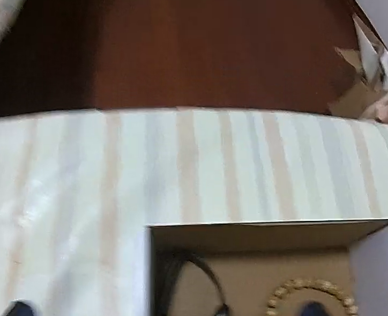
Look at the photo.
[INFO] the point at (x=8, y=162) depth: 264 mm.
[INFO] the point at (x=373, y=55) z-depth: 706 mm.
[INFO] farther from viewpoint the point at (x=255, y=300) vs the point at (x=57, y=168): The point at (x=57, y=168).
